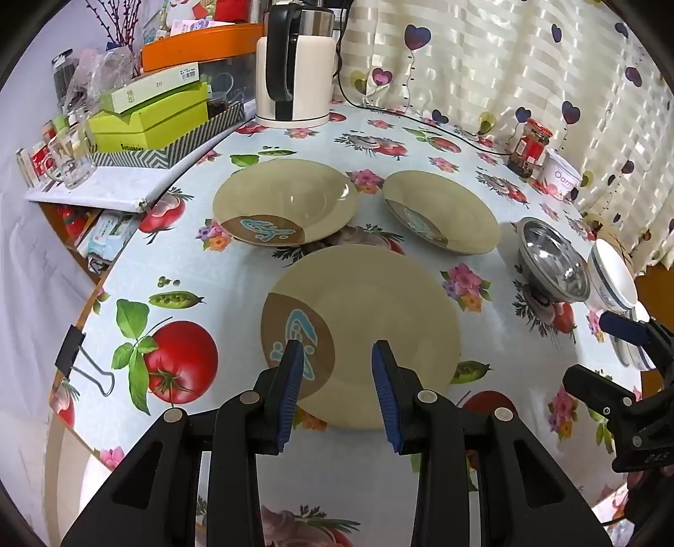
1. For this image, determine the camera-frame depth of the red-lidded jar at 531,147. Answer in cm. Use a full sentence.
Measured from the camera, the red-lidded jar at 531,147 is 37.0 centimeters away.
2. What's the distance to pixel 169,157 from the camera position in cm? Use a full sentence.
Pixel 169,157 appears at a camera distance of 29.5 centimeters.
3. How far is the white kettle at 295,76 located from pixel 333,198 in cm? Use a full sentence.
The straight-line distance between the white kettle at 295,76 and pixel 333,198 is 25.8 centimeters.
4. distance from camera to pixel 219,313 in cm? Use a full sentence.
Seen from the camera, pixel 219,313 lies at a depth of 19.0 centimeters.
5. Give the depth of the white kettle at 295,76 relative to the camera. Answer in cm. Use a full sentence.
The estimated depth of the white kettle at 295,76 from the camera is 31.7 centimeters.
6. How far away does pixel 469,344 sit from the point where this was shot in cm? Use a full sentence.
The distance between the lens and pixel 469,344 is 19.4 centimeters.
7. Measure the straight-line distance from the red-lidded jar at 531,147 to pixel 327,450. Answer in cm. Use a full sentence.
The real-world distance between the red-lidded jar at 531,147 and pixel 327,450 is approximately 61.5 centimeters.
